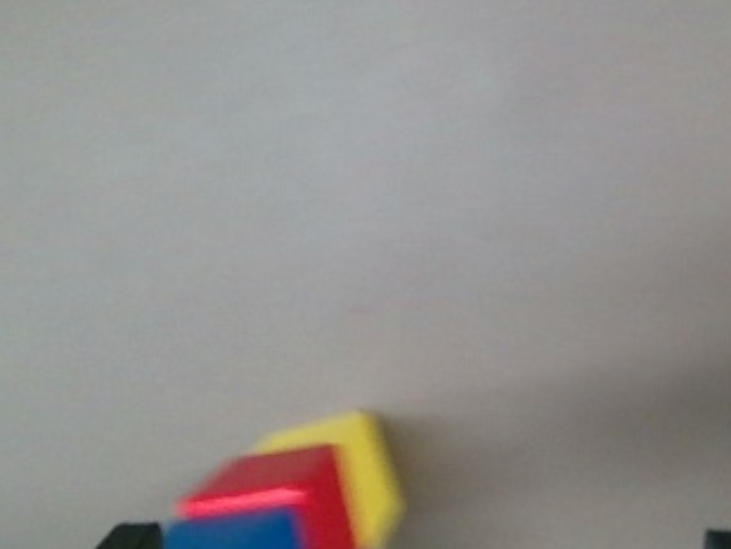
Operator: Need depth of the spot at pixel x=396, y=112 from the camera.
Robot: 0.406 m.
Operator: distance from camera to the spot at pixel x=505, y=31?
Robot: 0.388 m.
Operator: Depth to the spot at pixel x=602, y=211, please.
Robot: 0.389 m.
Operator: Determine whether the spot at pixel x=727, y=346 is located at a distance greater than 0.6 m from the camera. Write 1 for yes and 0 for no.
Robot: 0
